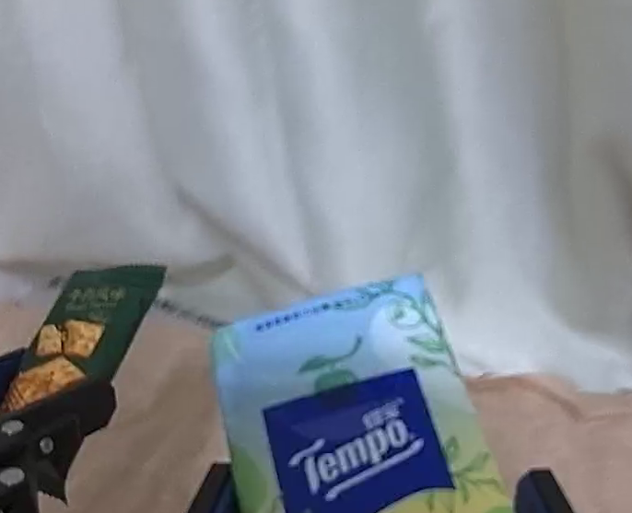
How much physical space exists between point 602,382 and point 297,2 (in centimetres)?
32.7

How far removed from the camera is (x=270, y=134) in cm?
35.4

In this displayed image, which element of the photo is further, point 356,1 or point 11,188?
point 11,188

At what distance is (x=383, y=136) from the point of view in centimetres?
34.7

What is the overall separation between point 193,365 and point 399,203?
20.2 centimetres

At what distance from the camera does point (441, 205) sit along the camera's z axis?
0.362 meters

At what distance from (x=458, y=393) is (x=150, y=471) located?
0.295 meters

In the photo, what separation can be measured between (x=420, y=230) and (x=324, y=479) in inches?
11.40

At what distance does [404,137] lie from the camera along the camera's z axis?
0.344 meters

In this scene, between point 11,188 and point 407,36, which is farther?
point 11,188

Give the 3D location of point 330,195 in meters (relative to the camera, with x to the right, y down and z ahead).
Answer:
(0.009, -0.040, 0.372)

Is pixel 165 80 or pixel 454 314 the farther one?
pixel 454 314

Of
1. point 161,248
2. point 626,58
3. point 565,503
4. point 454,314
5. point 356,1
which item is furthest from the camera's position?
point 161,248

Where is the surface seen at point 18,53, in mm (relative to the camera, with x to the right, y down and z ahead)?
(-212, -148, 343)

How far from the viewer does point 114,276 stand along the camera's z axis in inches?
8.02

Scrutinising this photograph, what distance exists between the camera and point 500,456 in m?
0.310

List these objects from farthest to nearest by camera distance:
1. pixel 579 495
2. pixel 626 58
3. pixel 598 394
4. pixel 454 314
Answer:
pixel 454 314, pixel 598 394, pixel 579 495, pixel 626 58

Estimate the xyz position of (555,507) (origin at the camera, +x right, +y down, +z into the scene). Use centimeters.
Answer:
(4.2, 4.4, 8.6)

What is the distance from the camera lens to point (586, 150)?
27.4 cm

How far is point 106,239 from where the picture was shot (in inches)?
17.86

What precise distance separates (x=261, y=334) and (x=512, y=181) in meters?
0.266

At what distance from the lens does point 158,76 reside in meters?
0.343

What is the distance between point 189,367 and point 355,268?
0.152 metres
